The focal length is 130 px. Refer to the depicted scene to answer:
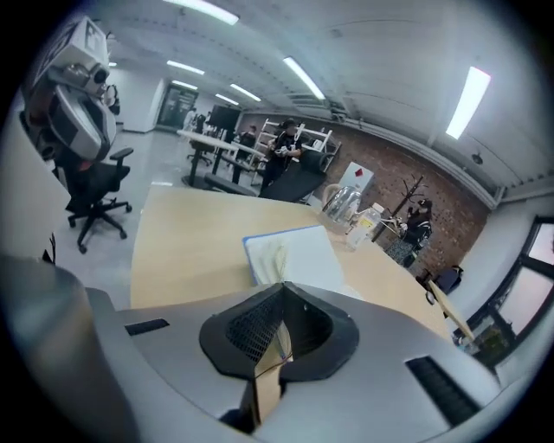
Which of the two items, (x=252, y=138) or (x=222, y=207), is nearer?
(x=222, y=207)

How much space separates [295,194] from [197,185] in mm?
1796

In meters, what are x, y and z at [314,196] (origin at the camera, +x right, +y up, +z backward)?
(0.874, 0.627, -3.451)

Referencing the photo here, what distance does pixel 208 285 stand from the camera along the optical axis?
0.156 meters

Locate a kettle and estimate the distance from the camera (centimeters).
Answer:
(338, 200), 55.2 centimeters

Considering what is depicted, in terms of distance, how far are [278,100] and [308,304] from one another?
5411 mm

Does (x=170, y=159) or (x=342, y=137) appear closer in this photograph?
(x=170, y=159)

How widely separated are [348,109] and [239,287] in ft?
12.541

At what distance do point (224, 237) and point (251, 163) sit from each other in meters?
3.867

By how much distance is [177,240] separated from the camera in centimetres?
18.5

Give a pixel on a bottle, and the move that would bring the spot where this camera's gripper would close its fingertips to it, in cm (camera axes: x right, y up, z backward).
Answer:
(363, 227), offset (29.1, 2.5, -31.2)

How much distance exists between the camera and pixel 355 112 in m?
2.446

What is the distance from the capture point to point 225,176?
106.89 inches

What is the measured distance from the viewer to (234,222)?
29.7 cm

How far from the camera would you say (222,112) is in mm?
2837

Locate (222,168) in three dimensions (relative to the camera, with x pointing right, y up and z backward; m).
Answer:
(-1.507, 1.318, -3.041)

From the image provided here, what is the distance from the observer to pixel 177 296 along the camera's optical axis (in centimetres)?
12.4

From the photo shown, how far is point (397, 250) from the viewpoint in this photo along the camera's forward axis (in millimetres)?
1677

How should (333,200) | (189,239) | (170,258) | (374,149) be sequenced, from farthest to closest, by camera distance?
(374,149) → (333,200) → (189,239) → (170,258)
